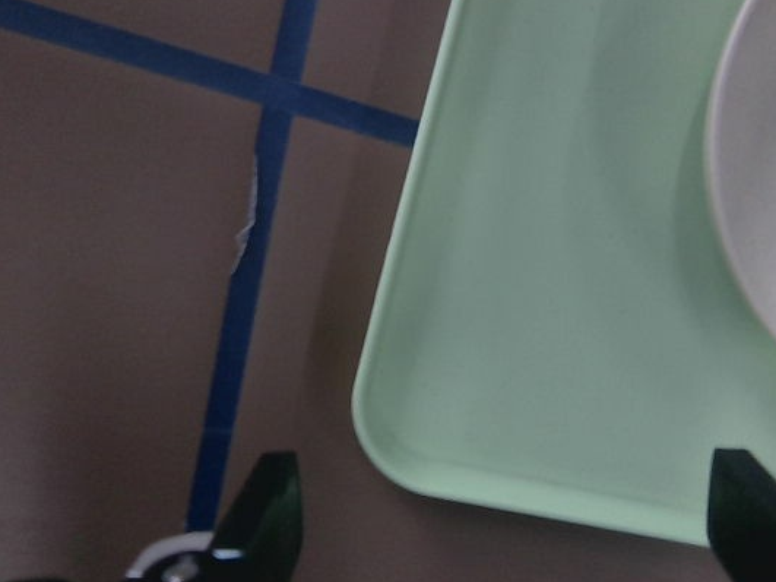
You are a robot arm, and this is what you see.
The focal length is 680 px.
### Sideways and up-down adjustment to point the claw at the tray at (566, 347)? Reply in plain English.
Shift it 3 centimetres right and 0 centimetres up.

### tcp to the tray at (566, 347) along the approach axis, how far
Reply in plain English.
Roughly 9 centimetres.

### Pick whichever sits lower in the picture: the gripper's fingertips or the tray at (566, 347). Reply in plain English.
In the picture, the gripper's fingertips appear lower than the tray at (566, 347).

